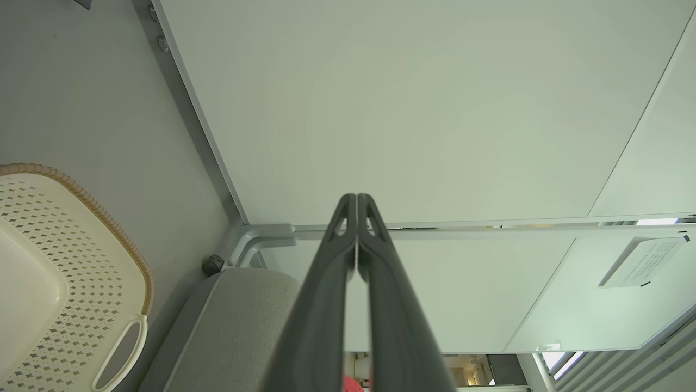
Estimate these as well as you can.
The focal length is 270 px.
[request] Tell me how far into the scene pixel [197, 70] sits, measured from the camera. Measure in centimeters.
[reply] About 62.5 cm from the camera.
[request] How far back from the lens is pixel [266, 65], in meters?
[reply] I'd estimate 0.612 m.
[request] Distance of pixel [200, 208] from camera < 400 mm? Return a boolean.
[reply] False
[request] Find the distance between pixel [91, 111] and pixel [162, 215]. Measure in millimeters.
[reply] ~272 mm
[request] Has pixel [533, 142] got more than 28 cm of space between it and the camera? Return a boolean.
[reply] True
